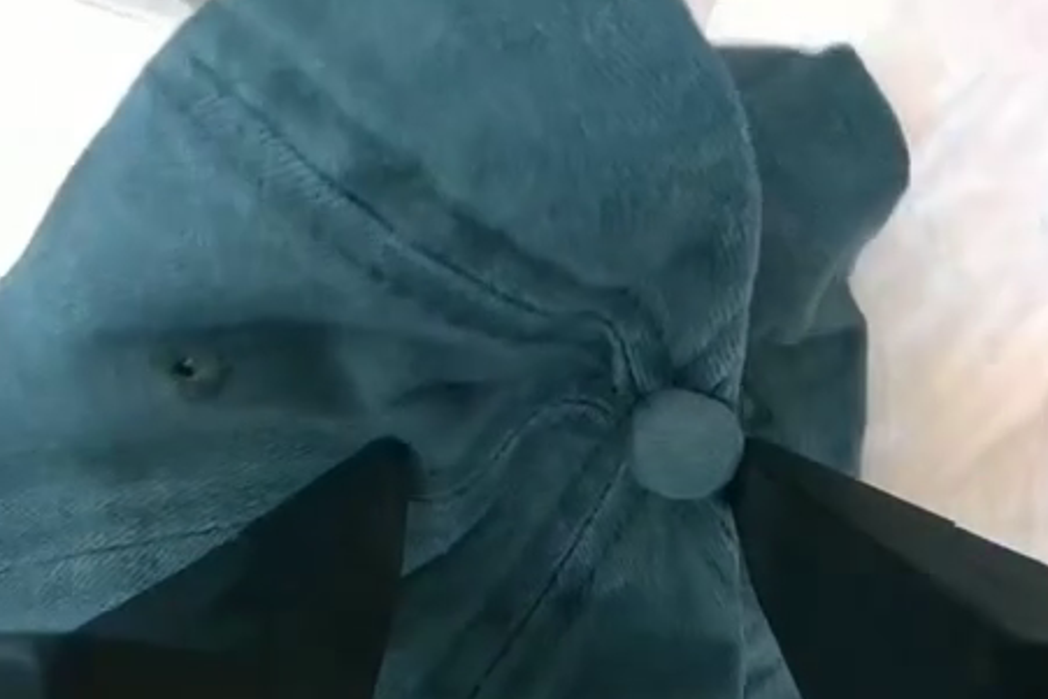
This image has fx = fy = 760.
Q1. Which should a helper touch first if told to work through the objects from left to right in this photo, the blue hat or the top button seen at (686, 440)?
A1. the blue hat

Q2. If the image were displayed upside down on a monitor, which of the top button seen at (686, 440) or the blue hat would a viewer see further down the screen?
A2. the blue hat

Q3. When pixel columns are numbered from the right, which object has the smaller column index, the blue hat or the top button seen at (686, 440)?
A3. the top button

